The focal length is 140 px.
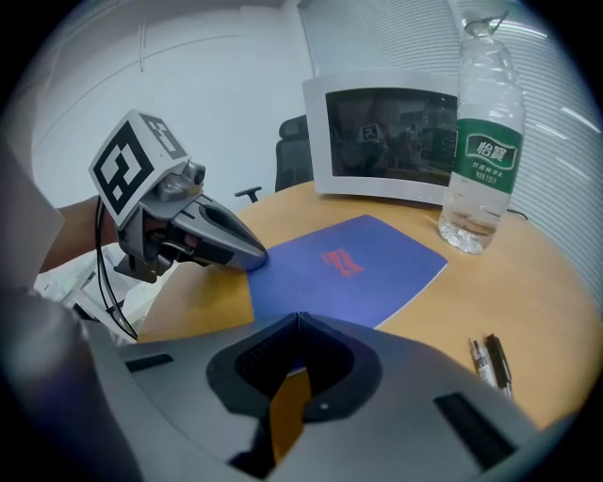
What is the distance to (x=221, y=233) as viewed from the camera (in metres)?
0.126

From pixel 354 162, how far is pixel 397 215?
127mm

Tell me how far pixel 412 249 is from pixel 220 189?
132.3cm

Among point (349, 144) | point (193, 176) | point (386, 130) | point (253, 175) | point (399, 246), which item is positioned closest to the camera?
point (193, 176)

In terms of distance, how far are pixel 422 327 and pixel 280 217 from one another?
0.270 metres

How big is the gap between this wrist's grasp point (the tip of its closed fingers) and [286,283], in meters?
0.040

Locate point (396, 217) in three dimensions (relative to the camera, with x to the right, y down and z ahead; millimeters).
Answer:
(164, -43, 218)

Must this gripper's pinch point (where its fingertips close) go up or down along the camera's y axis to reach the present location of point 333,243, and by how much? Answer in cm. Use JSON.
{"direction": "up", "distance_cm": 5.2}

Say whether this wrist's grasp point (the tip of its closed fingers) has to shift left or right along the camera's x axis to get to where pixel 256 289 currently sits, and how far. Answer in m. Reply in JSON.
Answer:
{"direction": "left", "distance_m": 0.041}

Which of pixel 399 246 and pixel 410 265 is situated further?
pixel 399 246

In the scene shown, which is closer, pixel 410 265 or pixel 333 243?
pixel 410 265

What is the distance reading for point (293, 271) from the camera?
158 mm

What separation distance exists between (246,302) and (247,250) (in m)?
0.053

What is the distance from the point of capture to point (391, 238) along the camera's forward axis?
6.86 inches

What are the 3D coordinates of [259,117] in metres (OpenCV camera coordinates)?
(-0.347, -1.038, 0.921)

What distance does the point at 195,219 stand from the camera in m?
0.109

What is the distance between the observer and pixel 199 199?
0.453 feet

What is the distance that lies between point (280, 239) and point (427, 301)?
196mm

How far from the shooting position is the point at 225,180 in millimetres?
1060

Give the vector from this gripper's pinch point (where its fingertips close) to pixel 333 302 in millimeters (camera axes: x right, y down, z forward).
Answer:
(35, 0, 12)

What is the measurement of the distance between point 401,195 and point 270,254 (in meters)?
0.262

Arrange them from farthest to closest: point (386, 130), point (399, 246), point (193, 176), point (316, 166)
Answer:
point (316, 166), point (386, 130), point (399, 246), point (193, 176)

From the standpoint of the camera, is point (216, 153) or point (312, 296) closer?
point (312, 296)

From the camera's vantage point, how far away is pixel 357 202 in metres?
0.288

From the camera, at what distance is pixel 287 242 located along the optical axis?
206 mm

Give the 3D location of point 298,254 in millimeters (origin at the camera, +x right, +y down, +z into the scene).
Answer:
(-4, 15, 180)

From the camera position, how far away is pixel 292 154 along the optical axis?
3.356ft
